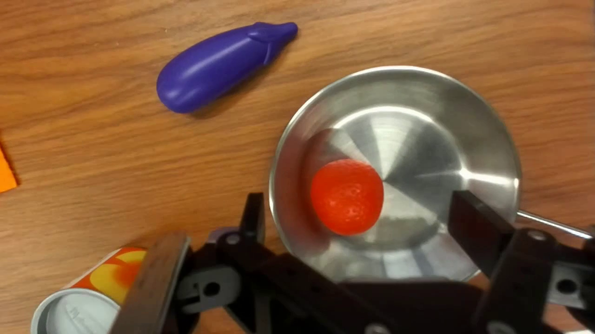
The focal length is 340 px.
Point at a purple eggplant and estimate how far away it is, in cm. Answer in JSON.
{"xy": [214, 69], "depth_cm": 19.4}
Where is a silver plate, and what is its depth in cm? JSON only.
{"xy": [414, 148], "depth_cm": 21.7}
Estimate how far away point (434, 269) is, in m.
0.220
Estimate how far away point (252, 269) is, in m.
0.095
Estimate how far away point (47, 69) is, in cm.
22.6
